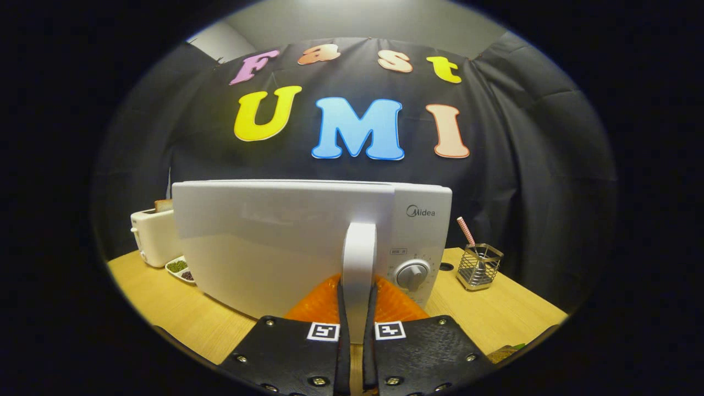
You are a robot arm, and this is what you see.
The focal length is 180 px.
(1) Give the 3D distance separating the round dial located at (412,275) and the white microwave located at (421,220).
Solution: Approximately 0.067 m.
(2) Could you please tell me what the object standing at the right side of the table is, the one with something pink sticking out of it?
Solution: It is a metal mesh holder.
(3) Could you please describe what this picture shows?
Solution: A two-fingered gripper reaches toward the handle of a white appliance on a wooden surface, with colourful letters on a black curtain behind it.
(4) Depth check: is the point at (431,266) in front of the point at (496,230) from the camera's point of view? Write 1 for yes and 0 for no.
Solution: 1
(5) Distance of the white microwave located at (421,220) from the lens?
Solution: Approximately 0.173 m.
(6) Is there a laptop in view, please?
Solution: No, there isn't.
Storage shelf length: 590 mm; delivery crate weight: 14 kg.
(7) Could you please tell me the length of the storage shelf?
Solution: The storage shelf is 590 mm long.
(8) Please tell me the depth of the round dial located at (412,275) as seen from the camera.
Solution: Approximately 0.170 m.
